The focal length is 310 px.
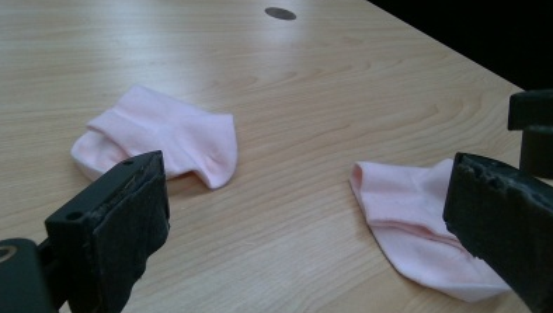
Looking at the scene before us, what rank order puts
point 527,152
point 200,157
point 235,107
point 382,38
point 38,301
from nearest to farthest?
1. point 38,301
2. point 527,152
3. point 200,157
4. point 235,107
5. point 382,38

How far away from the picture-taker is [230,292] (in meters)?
0.153

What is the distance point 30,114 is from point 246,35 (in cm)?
24.7

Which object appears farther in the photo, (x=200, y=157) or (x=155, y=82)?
(x=155, y=82)

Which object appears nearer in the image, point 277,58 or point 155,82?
point 155,82

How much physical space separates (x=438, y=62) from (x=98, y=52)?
442 millimetres

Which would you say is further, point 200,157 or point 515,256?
point 200,157

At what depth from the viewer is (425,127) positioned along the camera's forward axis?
0.309 metres

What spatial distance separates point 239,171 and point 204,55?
16.9 cm

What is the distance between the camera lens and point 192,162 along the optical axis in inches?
7.34

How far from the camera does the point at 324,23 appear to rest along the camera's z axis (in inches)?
18.63

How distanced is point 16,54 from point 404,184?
337 millimetres

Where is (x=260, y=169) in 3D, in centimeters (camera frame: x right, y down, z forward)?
(-1.2, 0.9, 21.9)

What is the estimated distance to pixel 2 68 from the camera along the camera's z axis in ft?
0.797

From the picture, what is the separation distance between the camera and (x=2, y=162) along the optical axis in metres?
0.180

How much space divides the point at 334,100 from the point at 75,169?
23.1cm

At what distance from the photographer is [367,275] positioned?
0.574 ft

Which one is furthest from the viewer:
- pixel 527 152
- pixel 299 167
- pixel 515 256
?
pixel 299 167

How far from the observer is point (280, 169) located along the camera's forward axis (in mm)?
223

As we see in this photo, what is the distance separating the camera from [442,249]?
0.609ft

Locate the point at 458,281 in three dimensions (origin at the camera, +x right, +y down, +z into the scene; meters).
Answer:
(0.106, 0.073, 0.176)

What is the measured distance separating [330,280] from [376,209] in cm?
6.0

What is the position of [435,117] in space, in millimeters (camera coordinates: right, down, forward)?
(171, -42, 327)
